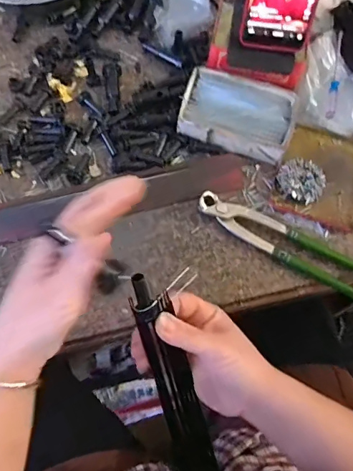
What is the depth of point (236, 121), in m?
0.495
